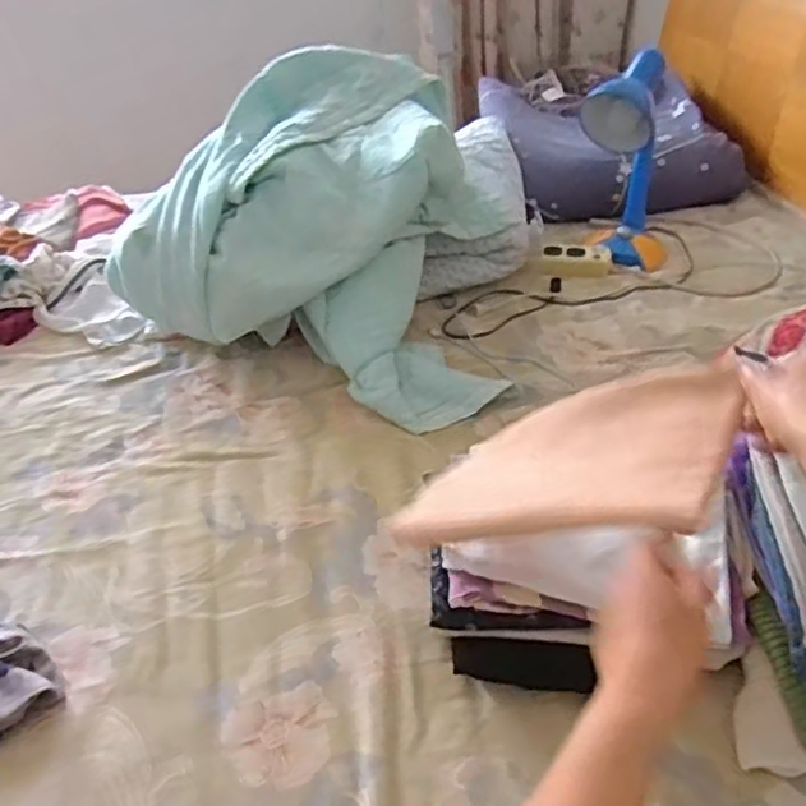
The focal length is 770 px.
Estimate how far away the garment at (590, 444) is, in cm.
67.4
